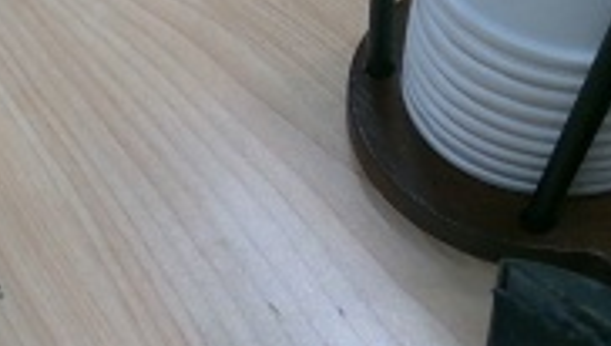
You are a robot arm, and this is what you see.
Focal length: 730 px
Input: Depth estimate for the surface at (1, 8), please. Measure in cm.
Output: approx. 27 cm
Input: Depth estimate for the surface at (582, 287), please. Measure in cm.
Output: approx. 9 cm
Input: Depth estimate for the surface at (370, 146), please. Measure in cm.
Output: approx. 21 cm
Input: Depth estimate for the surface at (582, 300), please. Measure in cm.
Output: approx. 9 cm
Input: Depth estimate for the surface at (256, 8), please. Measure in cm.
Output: approx. 26 cm
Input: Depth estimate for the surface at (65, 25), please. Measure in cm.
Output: approx. 26 cm
